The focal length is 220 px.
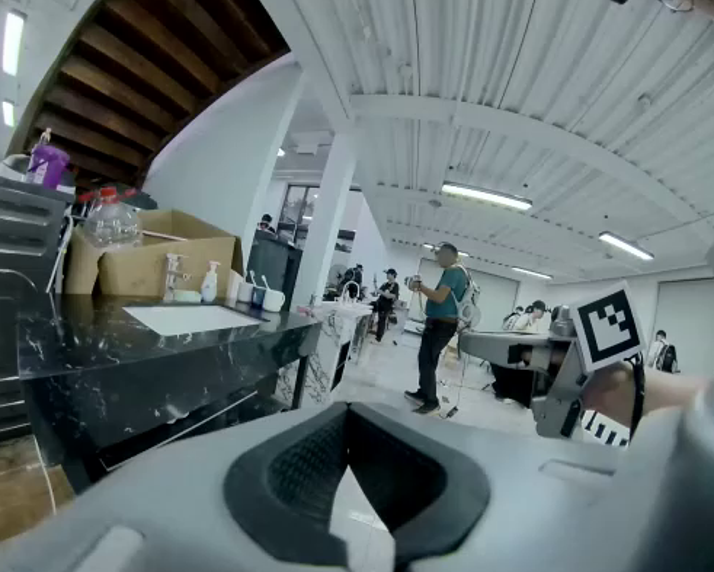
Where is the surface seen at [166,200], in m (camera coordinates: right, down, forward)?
(-1.716, -0.810, 1.540)

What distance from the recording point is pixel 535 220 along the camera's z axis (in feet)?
9.995

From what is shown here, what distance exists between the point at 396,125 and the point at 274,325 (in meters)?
2.491

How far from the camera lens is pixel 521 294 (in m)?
4.391

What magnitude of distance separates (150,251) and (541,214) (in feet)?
14.380

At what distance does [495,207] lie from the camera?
3187 millimetres

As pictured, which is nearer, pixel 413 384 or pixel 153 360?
pixel 153 360

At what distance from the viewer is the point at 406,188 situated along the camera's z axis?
3.512 m

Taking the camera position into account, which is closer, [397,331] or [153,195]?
[153,195]

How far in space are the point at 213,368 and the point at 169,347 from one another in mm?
112

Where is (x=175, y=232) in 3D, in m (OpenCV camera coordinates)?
(-0.997, -0.312, 0.983)

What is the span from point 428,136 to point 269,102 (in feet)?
5.548

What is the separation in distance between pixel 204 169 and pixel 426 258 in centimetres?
411.8

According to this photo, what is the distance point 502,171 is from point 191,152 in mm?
3385

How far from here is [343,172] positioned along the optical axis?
6.845 feet

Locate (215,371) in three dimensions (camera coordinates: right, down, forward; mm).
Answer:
(-314, 190, 415)

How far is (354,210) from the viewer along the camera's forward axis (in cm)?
463.4

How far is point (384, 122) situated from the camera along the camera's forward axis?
213.0cm

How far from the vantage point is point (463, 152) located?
2264mm

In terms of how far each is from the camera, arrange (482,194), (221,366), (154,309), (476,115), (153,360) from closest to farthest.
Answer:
(153,360) → (221,366) → (154,309) → (476,115) → (482,194)

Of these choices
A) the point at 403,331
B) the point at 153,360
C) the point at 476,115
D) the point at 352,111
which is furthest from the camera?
the point at 403,331

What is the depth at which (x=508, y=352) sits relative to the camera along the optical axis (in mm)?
193
